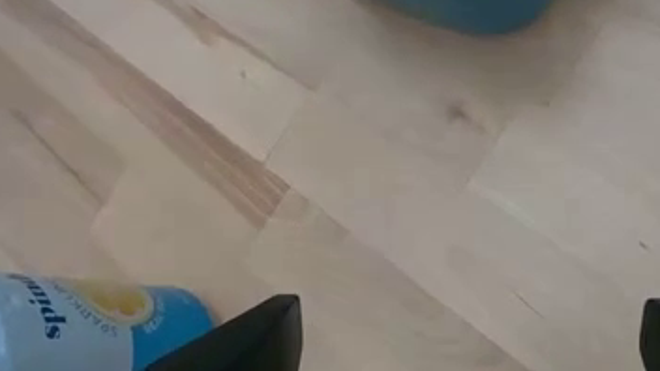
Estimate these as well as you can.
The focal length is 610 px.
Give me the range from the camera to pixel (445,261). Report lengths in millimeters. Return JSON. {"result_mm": 258}
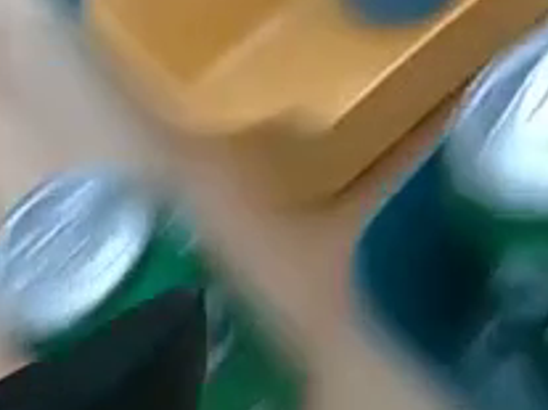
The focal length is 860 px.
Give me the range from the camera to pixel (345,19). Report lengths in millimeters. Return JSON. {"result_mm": 429}
